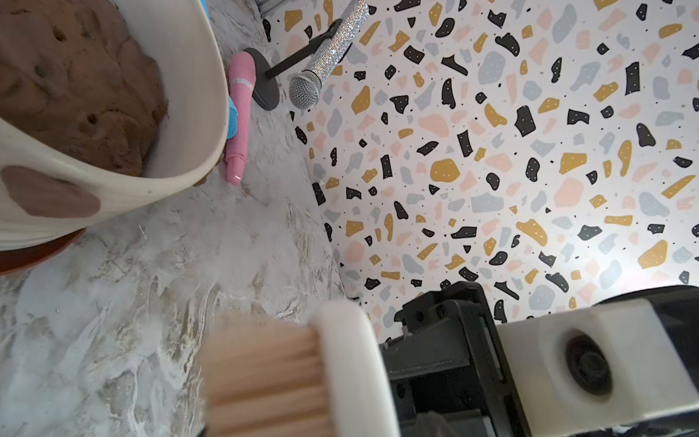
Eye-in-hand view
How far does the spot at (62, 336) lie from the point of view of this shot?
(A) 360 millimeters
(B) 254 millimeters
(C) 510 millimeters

B

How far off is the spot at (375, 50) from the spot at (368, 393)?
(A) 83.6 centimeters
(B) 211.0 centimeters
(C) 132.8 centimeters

A

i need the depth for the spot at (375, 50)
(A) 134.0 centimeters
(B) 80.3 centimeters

B

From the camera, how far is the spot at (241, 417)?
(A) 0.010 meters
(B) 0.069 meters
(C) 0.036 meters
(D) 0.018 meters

B

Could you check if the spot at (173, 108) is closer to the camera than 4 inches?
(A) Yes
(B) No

B

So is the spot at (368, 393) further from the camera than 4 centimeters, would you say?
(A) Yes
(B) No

A

